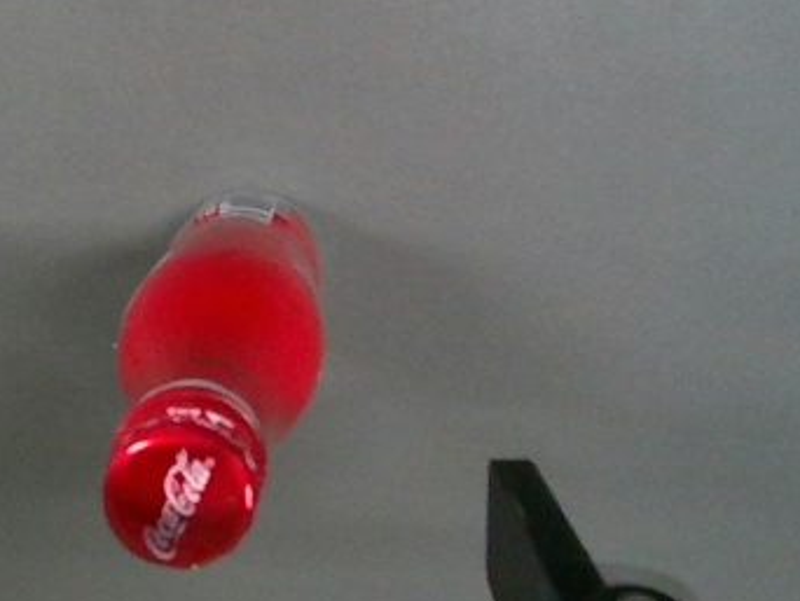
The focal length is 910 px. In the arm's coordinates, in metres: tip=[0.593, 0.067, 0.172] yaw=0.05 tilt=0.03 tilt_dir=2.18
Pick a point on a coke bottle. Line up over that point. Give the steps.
Coke bottle: at (216, 380)
Where the gripper would land: (214, 476)
Offset right in the picture ≈ -0.001 m
Offset up in the picture ≈ 0.010 m
Picture right, in the arm's axes = (cos(yaw), sin(yaw)) = (cos(0.05), sin(0.05)) = (0.999, 0.050)
Picture up, in the arm's axes = (-sin(yaw), cos(yaw)) = (-0.050, 0.999)
Move = offset right × picture right + offset up × picture up = -0.001 × (0.999, 0.050) + 0.010 × (-0.050, 0.999) = (-0.001, 0.010) m
Target = tip + move = (0.593, 0.067) + (-0.001, 0.010) = (0.592, 0.077) m
Distance to move = √((-0.001)² + 0.010²) = 0.010 m
Lined up to begin with (within 0.02 m)? 0.010 < 0.02, so yes
